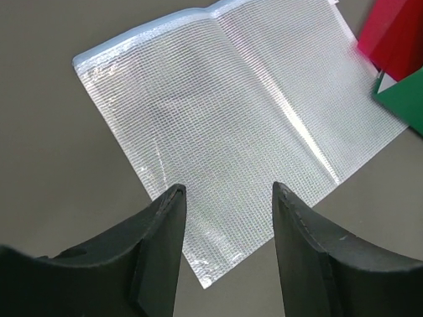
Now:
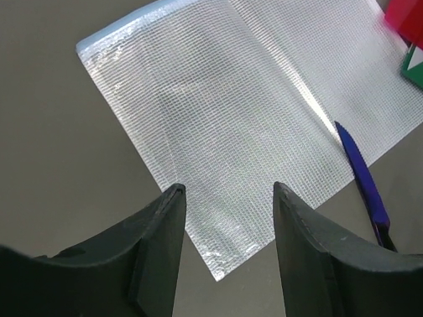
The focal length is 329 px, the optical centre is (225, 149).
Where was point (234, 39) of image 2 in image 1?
[223, 59]
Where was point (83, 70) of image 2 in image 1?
[78, 82]
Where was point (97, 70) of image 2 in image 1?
[93, 83]
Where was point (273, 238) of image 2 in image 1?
[257, 247]
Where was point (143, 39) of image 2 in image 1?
[138, 56]
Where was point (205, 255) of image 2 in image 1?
[193, 263]
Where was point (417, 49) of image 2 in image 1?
[386, 75]
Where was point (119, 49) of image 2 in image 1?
[115, 64]
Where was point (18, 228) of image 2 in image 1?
[9, 236]
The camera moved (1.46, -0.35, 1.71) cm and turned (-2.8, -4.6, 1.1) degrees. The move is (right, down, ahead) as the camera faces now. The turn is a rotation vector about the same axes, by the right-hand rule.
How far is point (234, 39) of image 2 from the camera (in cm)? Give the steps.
Same point in image 1: (223, 59)
Lens distortion: small
With the camera's turn undone = (223, 59) rotated by (2.8, 4.6, -1.1) degrees = (248, 41)
Disparity in x = 248 - 234 = 14 px
Pixels from centre = 248 - 225 = 23 px
Depth = (focal length · move right - pixels from centre · move ahead) / disparity = (329 · 1.46 - 23 · 1.71) / 14 = (480.34 - 39.33) / 14 = 441.01 / 14 = 31.5 cm
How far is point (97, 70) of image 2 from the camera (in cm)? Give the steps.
Same point in image 1: (93, 83)
Lens distortion: small
With the camera's turn undone = (93, 83) rotated by (2.8, 4.6, -1.1) degrees = (120, 70)
Disparity in x = 120 - 97 = 23 px
Pixels from centre = 120 - 225 = -105 px
Depth = (focal length · move right - pixels from centre · move ahead) / disparity = (329 · 1.46 - (-105) · 1.71) / 23 = (480.34 - (-179.55)) / 23 = 659.89 / 23 = 28.7 cm
